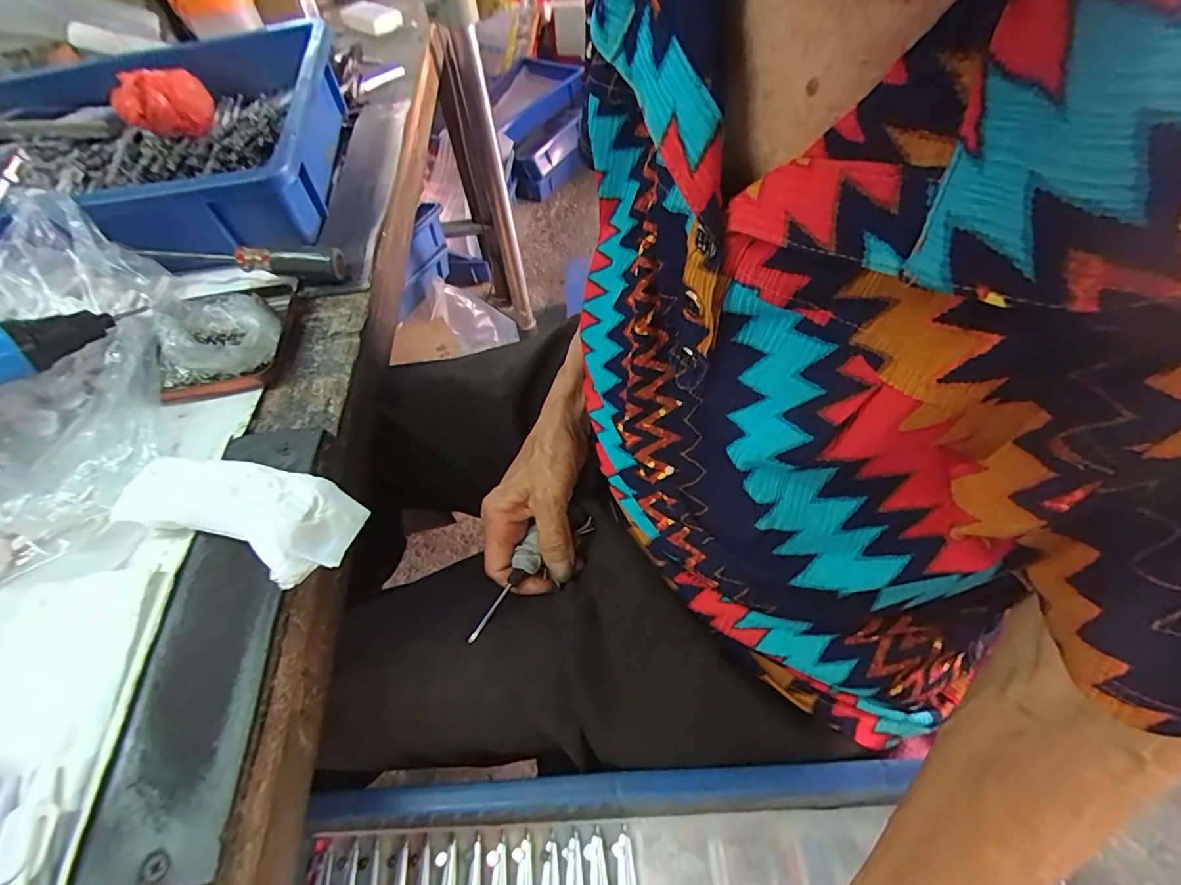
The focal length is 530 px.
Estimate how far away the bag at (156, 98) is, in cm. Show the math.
Opposite edges: (110, 102), (215, 103)
Physical span ≈ 9.2 cm
Apparent span = √((215 − 110)² + (103 − 102)²) = 105 px
Depth = focal length × physical span / apparent span = 530 × 9.2 / 105 = 46.4 cm
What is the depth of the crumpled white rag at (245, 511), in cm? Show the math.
Opposite edges: (141, 470), (345, 554)
Physical span ≈ 12.0 cm
Apparent span = √((345 − 141)² + (554 − 470)²) = 221 px
Depth = focal length × physical span / apparent span = 530 × 12.0 / 221 = 28.8 cm
